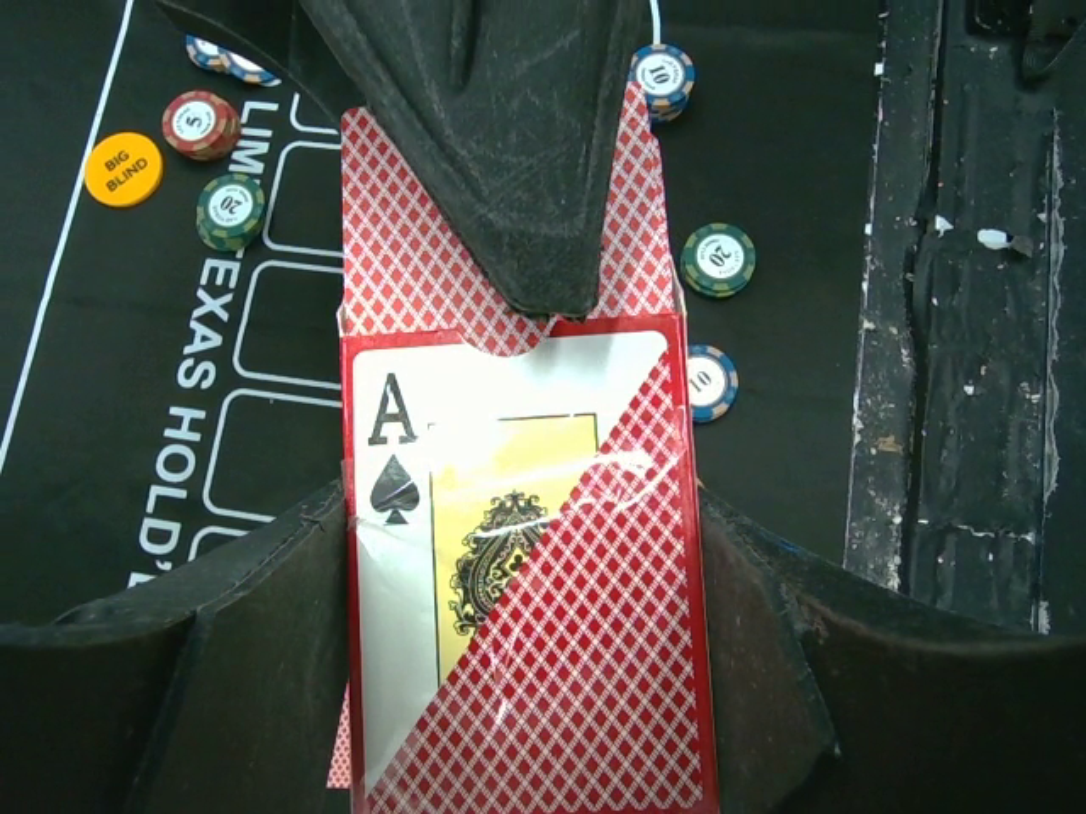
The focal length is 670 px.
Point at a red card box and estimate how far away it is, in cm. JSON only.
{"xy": [533, 719], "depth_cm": 11.4}
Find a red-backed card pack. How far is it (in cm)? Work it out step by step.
Position in the image: (530, 660)
Edge pixels: (347, 459), (691, 450)
Apparent size = sqrt((691 - 347)^2 + (459 - 450)^2) = 344 px
Real size: about 6.3 cm
Distance = focal length * real size / apparent size = 670 * 6.3 / 344 = 12.3 cm
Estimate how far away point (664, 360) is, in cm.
12.2
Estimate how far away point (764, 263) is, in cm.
37.9
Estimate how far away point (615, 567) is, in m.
0.093
